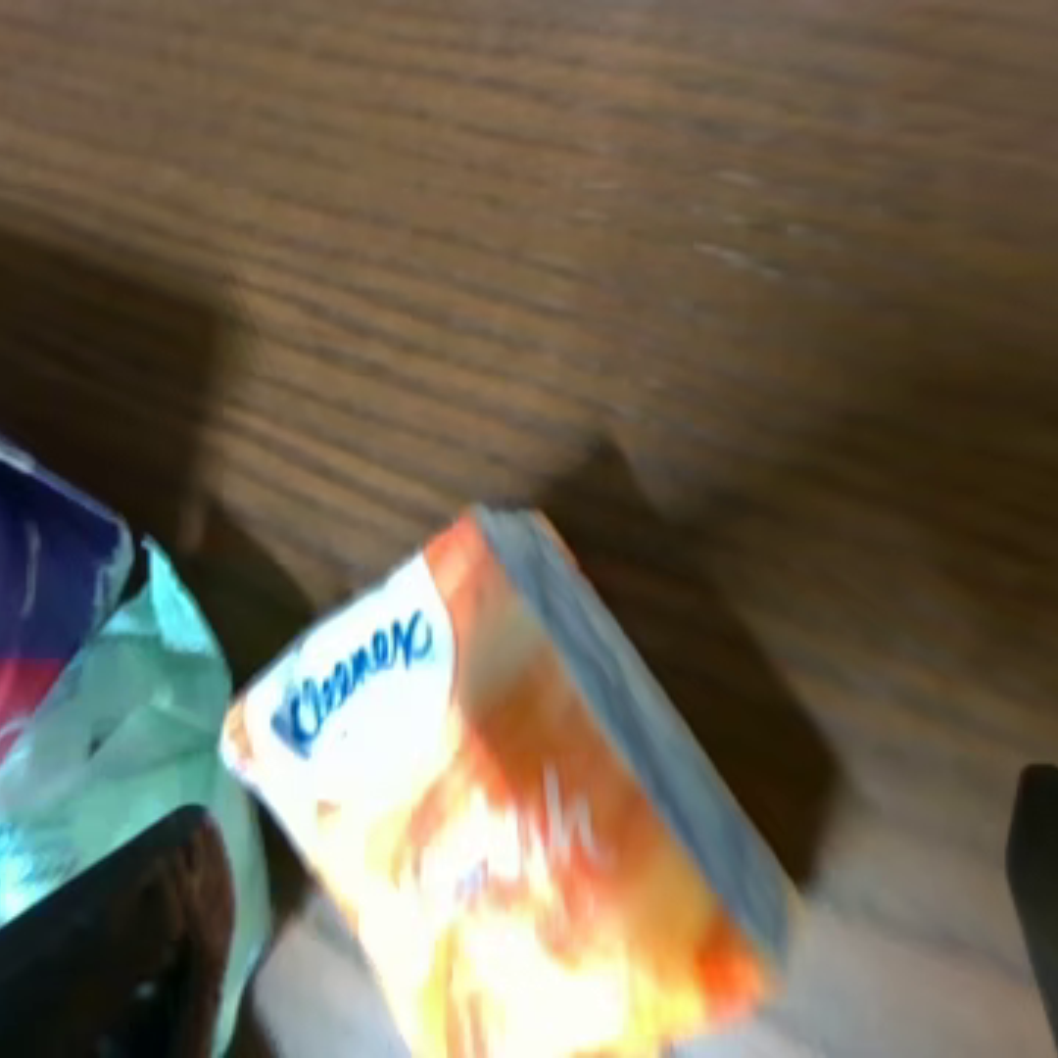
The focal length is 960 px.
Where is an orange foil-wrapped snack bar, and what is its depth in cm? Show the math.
Pixel: (459, 745)
Opposite edges: (356, 930), (674, 717)
Apparent span = sqrt((674 - 356)**2 + (930 - 717)**2) = 383 px
Physical span ~ 5.3 cm
Distance from the camera = focal length * physical span / apparent span = 960 * 5.3 / 383 = 13.3 cm
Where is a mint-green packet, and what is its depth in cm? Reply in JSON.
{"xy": [113, 759], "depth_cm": 13.5}
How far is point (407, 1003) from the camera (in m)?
0.130
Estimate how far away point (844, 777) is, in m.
0.142
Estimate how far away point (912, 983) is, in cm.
13.8
